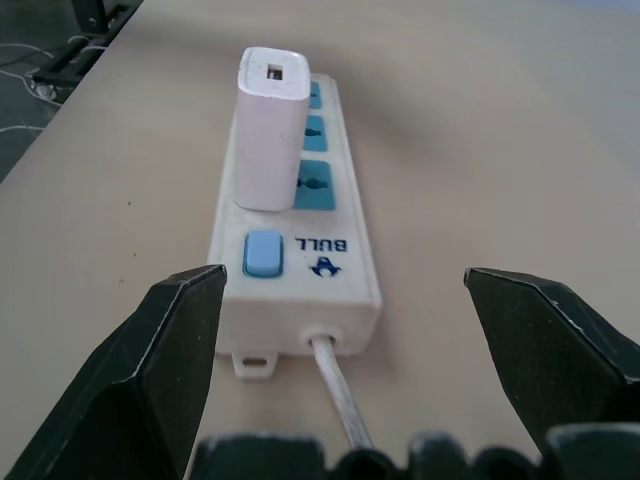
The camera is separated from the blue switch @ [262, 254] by 132 mm.
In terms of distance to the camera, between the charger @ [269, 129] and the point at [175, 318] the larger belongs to the charger @ [269, 129].
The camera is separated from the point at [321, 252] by 142 mm.
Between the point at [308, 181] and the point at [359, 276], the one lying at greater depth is the point at [308, 181].
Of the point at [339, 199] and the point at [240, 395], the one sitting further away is the point at [339, 199].
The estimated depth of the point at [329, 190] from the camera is 167 mm.
